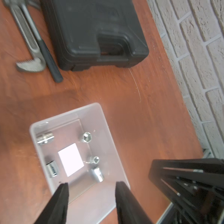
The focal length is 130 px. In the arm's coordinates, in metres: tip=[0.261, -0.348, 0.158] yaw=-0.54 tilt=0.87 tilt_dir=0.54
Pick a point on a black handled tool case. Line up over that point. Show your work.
Black handled tool case: pixel (95, 32)
Going straight down, the gripper lands at: (53, 167)
Gap right in the picture ~ 0.048 m
Gap up in the picture ~ 0.233 m
Picture right, in the arm's axes = (cos(yaw), sin(yaw)) = (cos(-0.54), sin(-0.54)) = (0.858, -0.514)
Picture up, in the arm's axes = (-sin(yaw), cos(yaw)) = (0.514, 0.858)
Move = gap right * picture right + gap up * picture up = 0.048 * (0.858, -0.514) + 0.233 * (0.514, 0.858) = (0.161, 0.175) m
New position = tip + move = (0.261, -0.348) + (0.161, 0.175) = (0.422, -0.173) m
Length of the move = sqrt(0.161**2 + 0.175**2) = 0.238 m
Lined up to begin with (within 0.02 m)? 0.238 >= 0.02, so no
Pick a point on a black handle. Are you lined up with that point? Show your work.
Black handle: pixel (49, 61)
Going straight down, the gripper lands at: (53, 167)
Gap right in the picture ~ -0.024 m
Gap up in the picture ~ 0.182 m
Picture right, in the arm's axes = (cos(yaw), sin(yaw)) = (cos(-0.54), sin(-0.54)) = (0.858, -0.514)
Picture up, in the arm's axes = (-sin(yaw), cos(yaw)) = (0.514, 0.858)
Move = gap right * picture right + gap up * picture up = -0.024 * (0.858, -0.514) + 0.182 * (0.514, 0.858) = (0.073, 0.168) m
New position = tip + move = (0.261, -0.348) + (0.073, 0.168) = (0.334, -0.180) m
Length of the move = sqrt(0.073**2 + 0.168**2) = 0.183 m
Lined up (within 0.02 m)? 0.183 >= 0.02, so no
